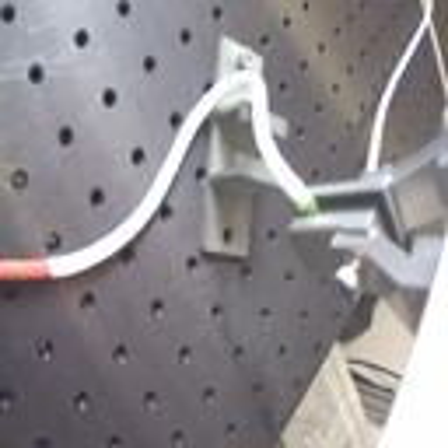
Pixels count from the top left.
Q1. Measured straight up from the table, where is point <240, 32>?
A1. Roughly 0.0 cm

